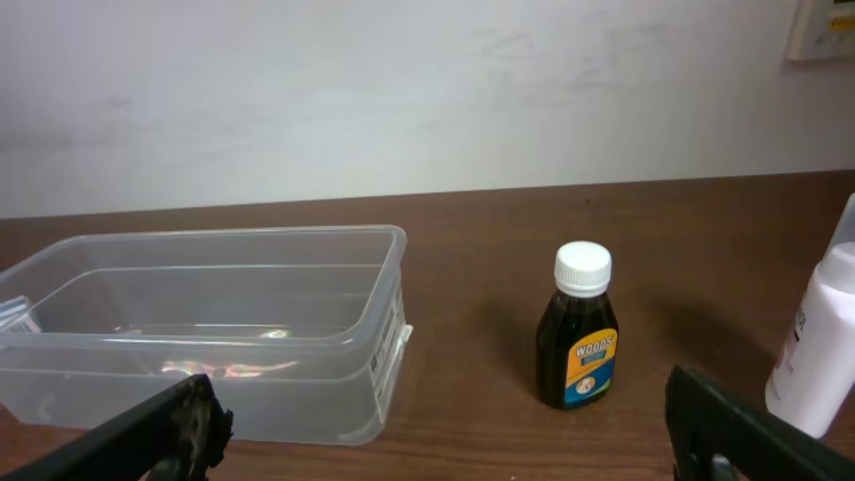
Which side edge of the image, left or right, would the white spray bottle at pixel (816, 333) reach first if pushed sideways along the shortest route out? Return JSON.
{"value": "right"}
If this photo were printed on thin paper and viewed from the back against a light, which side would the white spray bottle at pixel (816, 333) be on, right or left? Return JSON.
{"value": "left"}
